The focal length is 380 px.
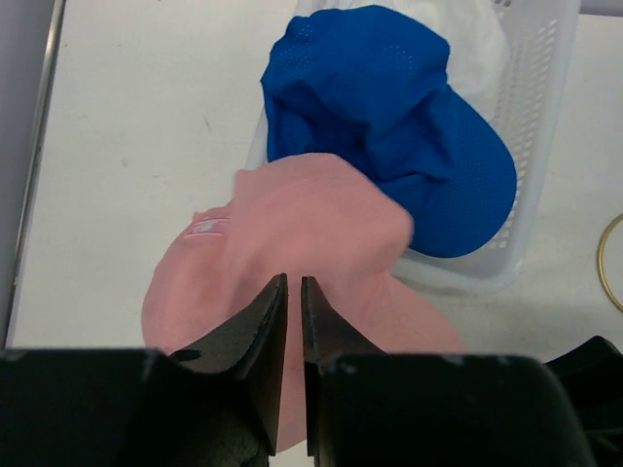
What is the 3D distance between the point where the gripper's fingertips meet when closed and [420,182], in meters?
0.20

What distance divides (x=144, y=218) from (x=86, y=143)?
0.12 m

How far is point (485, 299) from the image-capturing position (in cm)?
44.3

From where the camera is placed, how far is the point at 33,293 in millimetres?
434

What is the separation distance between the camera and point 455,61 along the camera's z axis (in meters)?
0.32

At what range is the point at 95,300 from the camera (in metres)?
0.43

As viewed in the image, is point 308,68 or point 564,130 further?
point 564,130

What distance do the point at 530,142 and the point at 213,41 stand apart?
0.38 metres

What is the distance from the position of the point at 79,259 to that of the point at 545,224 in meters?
0.55

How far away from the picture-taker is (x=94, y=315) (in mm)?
432

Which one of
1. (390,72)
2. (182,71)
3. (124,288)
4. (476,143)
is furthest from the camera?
(182,71)

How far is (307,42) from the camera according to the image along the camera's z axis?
0.29 metres

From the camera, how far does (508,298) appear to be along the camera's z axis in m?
0.44

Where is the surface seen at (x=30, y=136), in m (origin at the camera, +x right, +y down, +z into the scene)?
(-0.346, -0.125, 0.469)

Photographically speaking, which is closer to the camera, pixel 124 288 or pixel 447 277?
pixel 447 277

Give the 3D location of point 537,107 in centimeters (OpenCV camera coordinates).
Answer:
(22.6, -12.9, 37.5)

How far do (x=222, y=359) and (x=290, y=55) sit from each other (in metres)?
0.28

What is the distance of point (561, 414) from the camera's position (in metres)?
0.03

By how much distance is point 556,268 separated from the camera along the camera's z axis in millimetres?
450

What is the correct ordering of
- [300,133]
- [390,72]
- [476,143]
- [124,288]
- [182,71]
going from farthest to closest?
1. [182,71]
2. [124,288]
3. [300,133]
4. [476,143]
5. [390,72]

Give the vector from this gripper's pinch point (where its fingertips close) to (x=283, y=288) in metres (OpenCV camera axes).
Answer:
(-0.004, 0.000, -0.021)

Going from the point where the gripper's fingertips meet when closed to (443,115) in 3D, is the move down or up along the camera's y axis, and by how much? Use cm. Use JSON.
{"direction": "up", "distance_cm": 11.0}

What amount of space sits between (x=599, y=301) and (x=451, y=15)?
14.44 inches

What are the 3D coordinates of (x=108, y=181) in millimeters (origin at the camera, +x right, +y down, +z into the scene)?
(-238, -67, 451)

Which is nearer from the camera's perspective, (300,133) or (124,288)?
(300,133)

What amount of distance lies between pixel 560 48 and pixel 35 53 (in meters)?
0.61

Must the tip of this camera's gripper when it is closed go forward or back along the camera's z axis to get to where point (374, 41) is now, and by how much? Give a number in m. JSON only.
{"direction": "forward", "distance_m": 0.120}
